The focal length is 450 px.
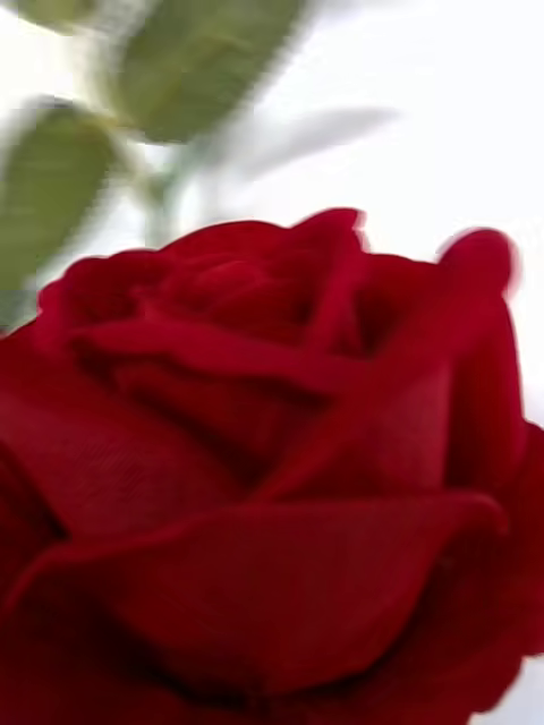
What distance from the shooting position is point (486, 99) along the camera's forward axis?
0.392 ft

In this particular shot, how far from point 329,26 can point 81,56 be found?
0.10m

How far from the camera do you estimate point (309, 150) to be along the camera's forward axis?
14.2 cm

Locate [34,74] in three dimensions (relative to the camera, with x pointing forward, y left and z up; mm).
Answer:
(184, 97, 121)

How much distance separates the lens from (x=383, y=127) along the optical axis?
13.2 centimetres

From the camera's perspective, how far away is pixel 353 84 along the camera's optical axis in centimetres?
13.3

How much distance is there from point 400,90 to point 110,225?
0.382 ft

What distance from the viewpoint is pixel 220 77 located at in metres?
0.12

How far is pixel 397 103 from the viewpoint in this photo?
0.423 ft

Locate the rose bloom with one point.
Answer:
[272,476]

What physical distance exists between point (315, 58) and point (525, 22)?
0.06m

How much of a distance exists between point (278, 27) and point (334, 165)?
4.1 cm

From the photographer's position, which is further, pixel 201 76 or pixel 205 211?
pixel 205 211

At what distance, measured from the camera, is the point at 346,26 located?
13.2 cm

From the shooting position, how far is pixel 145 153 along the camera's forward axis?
0.548 ft

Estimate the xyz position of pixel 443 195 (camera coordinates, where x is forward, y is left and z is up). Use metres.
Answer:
(0.128, -0.051, 0.049)
